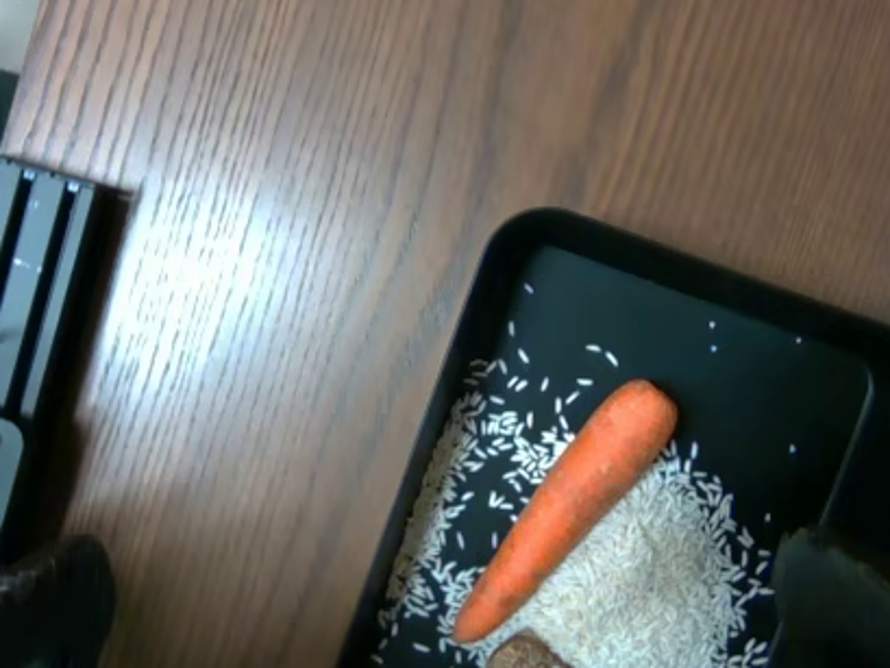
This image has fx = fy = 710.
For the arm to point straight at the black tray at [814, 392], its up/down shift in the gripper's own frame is 8.7 centimetres down.
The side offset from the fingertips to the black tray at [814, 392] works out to 15.7 centimetres right.
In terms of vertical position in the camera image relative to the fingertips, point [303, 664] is further down.
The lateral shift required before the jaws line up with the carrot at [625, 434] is 7.1 centimetres right.
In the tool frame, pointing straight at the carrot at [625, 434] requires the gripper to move down.
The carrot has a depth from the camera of 27.8 centimetres.
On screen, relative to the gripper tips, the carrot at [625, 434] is higher.
